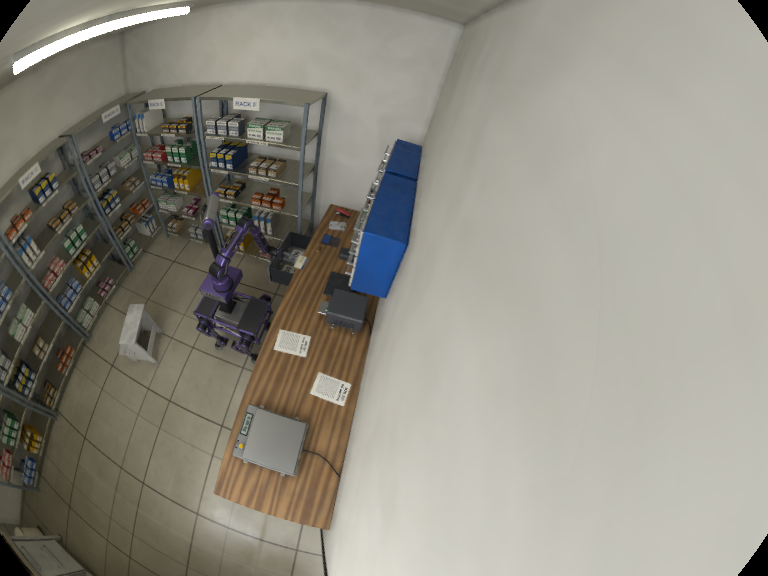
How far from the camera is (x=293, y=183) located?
2.059 metres

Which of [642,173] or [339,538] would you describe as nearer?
[642,173]

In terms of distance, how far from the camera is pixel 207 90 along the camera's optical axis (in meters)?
1.549

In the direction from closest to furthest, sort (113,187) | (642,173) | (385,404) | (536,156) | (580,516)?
(580,516)
(642,173)
(536,156)
(385,404)
(113,187)

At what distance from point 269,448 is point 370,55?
2.600 m

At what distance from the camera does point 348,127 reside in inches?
78.58

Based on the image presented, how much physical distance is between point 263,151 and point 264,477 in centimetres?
262.9

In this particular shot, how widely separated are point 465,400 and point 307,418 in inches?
53.80

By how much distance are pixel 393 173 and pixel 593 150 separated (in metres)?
1.488

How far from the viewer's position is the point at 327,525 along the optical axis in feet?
3.440

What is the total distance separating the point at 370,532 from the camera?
17.05 inches

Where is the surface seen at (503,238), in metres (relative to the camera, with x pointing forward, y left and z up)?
(0.309, -0.145, 0.060)

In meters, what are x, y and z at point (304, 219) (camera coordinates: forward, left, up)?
(2.836, 0.863, 0.743)

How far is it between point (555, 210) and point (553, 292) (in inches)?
3.09

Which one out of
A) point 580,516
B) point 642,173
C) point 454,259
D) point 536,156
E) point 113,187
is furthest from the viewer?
point 113,187

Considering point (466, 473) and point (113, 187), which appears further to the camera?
point (113, 187)

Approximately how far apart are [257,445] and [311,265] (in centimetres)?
132.6

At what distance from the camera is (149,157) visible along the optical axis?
6.273ft

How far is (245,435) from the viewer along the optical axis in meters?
1.198

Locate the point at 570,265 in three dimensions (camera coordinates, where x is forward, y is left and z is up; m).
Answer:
(0.178, -0.144, 0.017)

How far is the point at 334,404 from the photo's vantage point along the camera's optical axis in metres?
1.483

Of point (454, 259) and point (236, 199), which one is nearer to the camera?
point (454, 259)

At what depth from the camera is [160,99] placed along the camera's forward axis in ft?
4.584
